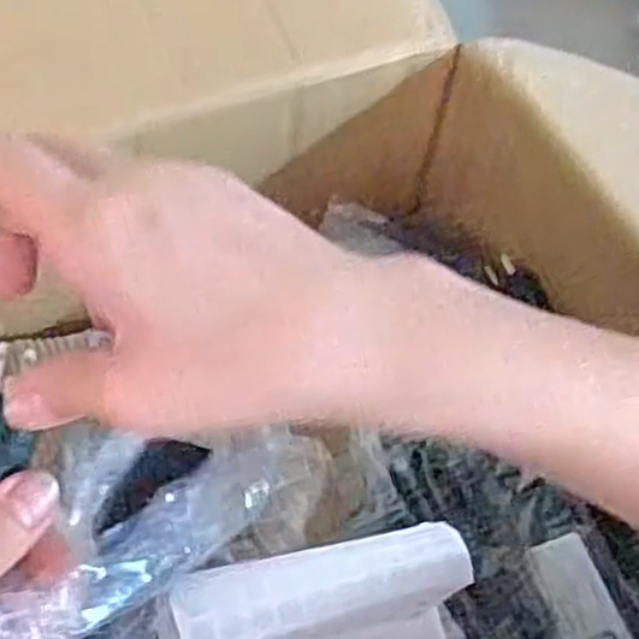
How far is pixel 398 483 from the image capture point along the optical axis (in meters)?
0.465

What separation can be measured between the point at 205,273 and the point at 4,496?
0.357ft

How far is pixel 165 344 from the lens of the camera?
0.265m

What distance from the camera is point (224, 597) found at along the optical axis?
1.219 feet

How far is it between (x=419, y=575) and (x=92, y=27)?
32.8 cm

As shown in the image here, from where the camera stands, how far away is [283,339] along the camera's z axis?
0.268 meters

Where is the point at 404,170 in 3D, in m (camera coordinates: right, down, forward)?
(0.051, -0.091, 0.612)

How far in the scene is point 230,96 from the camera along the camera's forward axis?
0.518 m

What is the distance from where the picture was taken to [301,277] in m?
0.272

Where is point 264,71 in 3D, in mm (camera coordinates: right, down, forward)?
(-31, -131, 523)

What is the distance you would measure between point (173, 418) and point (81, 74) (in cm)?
29.8

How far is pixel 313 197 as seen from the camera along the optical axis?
583 millimetres

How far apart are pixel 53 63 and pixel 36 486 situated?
0.896 feet

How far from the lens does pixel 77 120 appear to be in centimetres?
49.8

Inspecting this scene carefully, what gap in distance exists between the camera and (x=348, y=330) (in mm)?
271

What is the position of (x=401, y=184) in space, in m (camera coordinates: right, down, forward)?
(0.050, -0.083, 0.618)

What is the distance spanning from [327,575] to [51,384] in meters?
0.147
